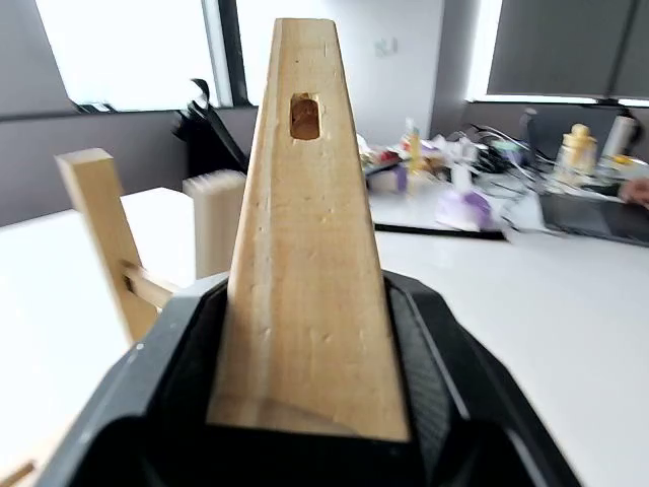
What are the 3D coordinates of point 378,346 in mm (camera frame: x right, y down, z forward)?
(14, 20, 71)

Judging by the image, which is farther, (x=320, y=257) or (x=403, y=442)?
(x=320, y=257)

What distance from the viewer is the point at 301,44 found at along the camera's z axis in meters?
0.14

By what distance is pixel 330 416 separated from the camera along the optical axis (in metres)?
0.06

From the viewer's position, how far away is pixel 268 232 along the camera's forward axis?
0.09 meters

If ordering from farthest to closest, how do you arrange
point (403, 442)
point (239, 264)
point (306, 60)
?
point (306, 60)
point (239, 264)
point (403, 442)

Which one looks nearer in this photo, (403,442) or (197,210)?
(403,442)

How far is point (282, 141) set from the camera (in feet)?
0.35

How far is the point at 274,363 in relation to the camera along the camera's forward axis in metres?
0.07

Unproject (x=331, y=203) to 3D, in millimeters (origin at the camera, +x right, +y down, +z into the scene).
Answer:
(4, -18, 94)

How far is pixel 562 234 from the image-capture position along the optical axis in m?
0.63

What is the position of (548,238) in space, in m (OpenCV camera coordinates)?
(0.458, -0.044, 0.615)

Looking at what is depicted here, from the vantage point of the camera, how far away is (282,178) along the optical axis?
98mm

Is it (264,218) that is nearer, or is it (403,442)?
(403,442)

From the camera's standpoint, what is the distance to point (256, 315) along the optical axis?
0.246 ft

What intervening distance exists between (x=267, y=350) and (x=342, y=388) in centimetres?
1.9

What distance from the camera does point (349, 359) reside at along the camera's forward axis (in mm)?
70

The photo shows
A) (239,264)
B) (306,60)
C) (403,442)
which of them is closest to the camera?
(403,442)

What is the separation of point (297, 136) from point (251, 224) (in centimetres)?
4.4

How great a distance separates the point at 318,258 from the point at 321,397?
0.116ft

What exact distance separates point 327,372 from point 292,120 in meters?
0.09

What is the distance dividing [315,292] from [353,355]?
0.02 metres

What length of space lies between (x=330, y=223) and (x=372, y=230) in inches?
0.50
